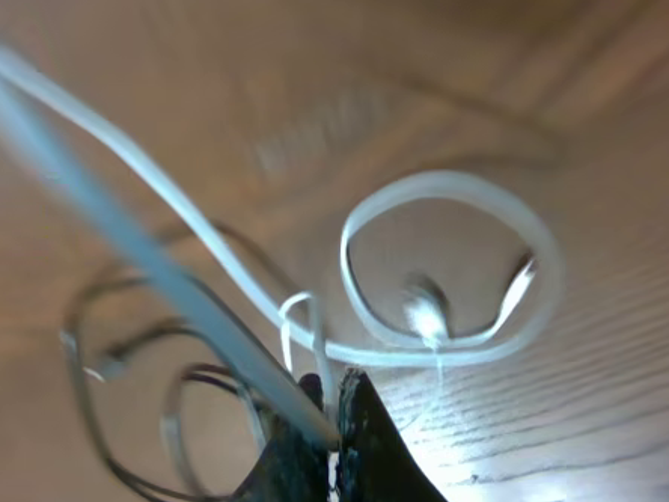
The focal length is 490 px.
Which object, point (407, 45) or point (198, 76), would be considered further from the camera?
point (198, 76)

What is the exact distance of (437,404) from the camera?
26.5 cm

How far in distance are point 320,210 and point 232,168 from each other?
0.06 m

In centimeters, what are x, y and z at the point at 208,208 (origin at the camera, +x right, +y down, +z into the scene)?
(-7.5, -2.5, 28.8)

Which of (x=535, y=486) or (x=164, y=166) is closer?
(x=535, y=486)

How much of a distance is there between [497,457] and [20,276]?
33.0cm

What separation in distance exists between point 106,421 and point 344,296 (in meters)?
0.20

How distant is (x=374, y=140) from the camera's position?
0.26 meters

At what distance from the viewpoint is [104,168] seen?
12.03 inches

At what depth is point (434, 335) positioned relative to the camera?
261 millimetres

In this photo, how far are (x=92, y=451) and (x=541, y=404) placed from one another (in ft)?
0.97

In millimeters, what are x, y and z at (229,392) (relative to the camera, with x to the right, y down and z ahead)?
(-65, 87, 301)

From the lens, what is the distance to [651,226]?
226mm

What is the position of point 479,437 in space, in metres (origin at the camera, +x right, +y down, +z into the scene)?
(0.077, 0.099, 0.261)

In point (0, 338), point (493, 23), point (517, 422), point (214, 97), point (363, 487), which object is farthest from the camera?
point (0, 338)

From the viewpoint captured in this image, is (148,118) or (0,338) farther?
(0,338)

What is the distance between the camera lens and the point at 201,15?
27.3 centimetres

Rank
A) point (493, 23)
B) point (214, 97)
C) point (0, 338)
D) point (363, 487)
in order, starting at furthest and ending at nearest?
point (0, 338) > point (214, 97) > point (493, 23) > point (363, 487)

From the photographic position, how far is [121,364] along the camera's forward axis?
322 millimetres

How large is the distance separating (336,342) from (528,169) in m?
0.14

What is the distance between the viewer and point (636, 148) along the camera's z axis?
0.22 metres

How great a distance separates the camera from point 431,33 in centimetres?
24.1
